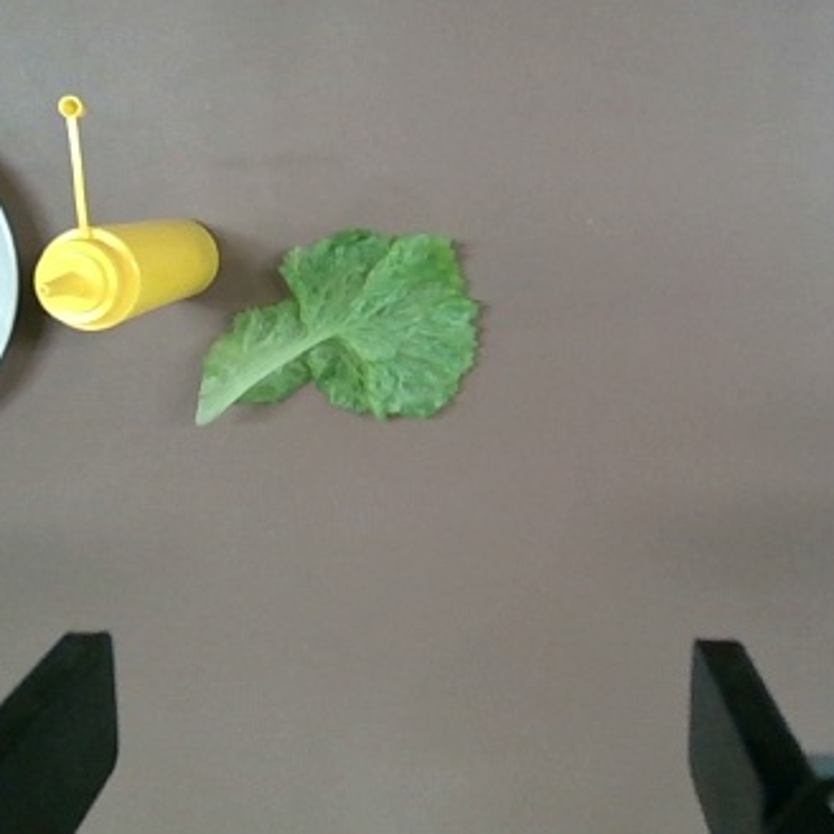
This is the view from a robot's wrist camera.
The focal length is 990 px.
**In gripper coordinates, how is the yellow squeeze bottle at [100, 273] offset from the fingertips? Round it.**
15 cm to the left, 4 cm up and 28 cm forward.

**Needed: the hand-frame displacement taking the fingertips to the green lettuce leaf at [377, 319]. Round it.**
4 cm to the left, 0 cm up and 41 cm forward.

